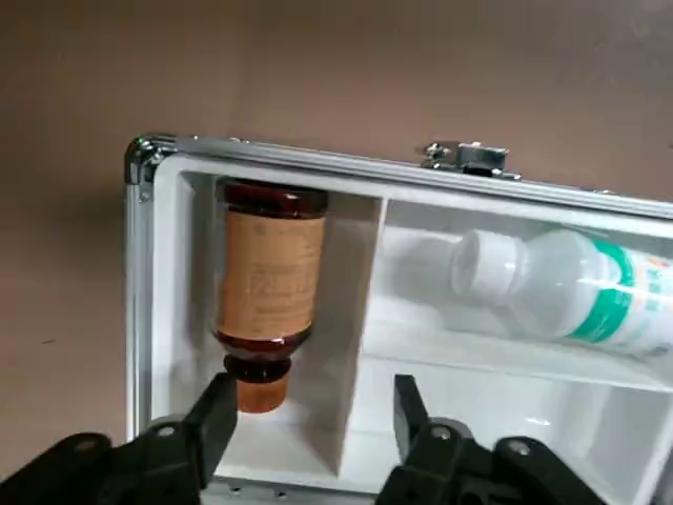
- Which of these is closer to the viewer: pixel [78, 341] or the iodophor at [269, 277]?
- the iodophor at [269, 277]
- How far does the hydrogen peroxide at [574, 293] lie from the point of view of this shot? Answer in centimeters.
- 15.4 centimeters
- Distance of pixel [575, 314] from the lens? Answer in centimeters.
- 15.6 centimeters
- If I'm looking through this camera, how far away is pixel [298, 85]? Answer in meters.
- 0.248 meters
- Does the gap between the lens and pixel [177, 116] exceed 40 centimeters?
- nope
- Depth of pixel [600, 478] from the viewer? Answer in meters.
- 0.205 meters
